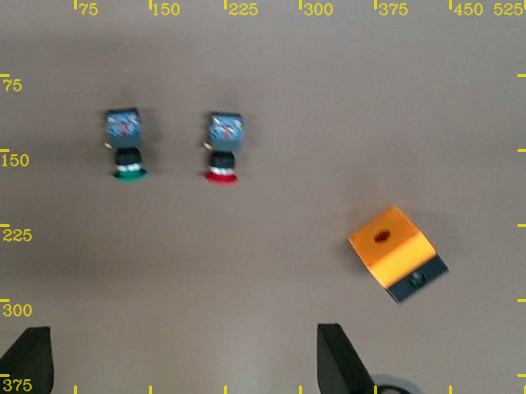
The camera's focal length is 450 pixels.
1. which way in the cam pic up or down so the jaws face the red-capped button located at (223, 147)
up
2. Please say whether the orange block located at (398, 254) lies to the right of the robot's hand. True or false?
true
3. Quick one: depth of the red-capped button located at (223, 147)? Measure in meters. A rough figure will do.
0.50 meters
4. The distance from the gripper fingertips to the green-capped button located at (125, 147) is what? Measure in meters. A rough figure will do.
0.35 meters
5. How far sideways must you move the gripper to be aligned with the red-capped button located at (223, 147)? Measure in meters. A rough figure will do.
right: 0.02 meters
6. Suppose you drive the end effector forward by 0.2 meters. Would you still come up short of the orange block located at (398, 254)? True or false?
true
